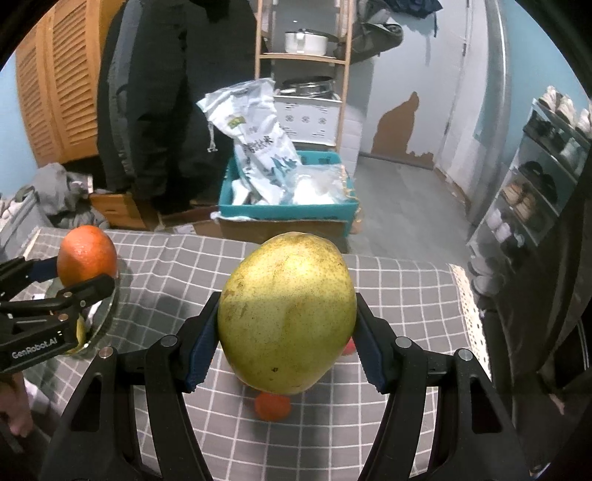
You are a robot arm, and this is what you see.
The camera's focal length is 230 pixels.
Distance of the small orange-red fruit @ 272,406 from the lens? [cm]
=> About 21.6 cm
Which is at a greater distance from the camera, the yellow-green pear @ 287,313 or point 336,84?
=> Point 336,84
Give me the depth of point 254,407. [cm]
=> About 23.8 cm
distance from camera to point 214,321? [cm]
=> About 9.2 cm
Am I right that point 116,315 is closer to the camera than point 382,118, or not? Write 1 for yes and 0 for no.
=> 1
